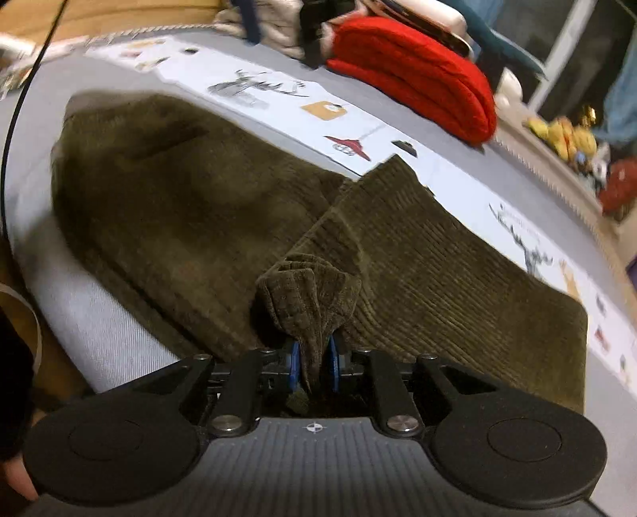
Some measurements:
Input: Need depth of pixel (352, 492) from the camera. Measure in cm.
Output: 3.9 centimetres, roughly.
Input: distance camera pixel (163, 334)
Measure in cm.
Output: I'd estimate 13.3 centimetres.
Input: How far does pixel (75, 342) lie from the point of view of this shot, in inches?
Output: 5.0 inches or so.
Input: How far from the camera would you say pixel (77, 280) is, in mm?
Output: The camera is 144 millimetres from pixel (77, 280).
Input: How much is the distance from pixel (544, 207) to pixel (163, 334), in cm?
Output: ~102.6 centimetres
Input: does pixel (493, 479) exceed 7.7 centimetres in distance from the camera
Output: No
